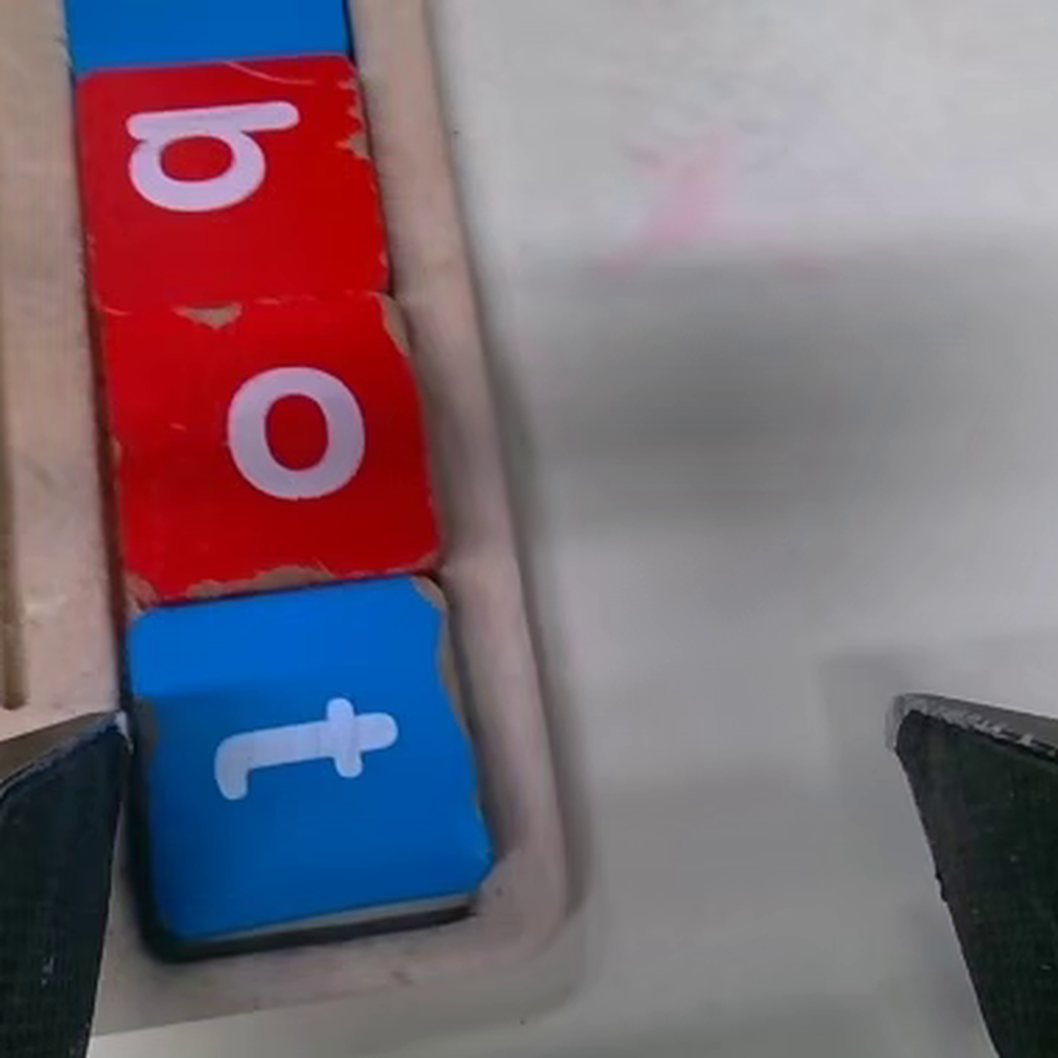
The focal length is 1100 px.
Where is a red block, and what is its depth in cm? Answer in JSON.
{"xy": [224, 174], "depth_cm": 12.1}
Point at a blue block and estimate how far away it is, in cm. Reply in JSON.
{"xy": [304, 744], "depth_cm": 10.7}
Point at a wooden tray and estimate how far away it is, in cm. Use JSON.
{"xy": [6, 438], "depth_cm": 12.1}
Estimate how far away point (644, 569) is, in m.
0.138
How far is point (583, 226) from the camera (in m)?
0.150
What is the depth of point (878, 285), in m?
0.154
